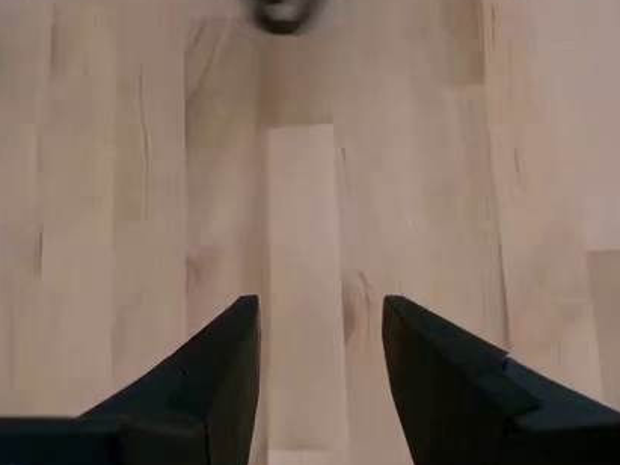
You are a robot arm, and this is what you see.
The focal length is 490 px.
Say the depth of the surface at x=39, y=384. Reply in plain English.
Roughly 285 millimetres from the viewpoint.
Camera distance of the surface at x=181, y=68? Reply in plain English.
312 millimetres from the camera.
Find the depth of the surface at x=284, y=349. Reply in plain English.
Somewhere near 286 millimetres.
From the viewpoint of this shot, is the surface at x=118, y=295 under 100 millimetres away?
No.
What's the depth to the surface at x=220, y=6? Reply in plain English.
About 317 millimetres.
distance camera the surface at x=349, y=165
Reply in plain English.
I'd say 301 millimetres.
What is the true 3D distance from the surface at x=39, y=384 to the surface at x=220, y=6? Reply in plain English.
roughly 263 millimetres
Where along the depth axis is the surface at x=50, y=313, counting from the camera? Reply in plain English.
It's 291 millimetres away.
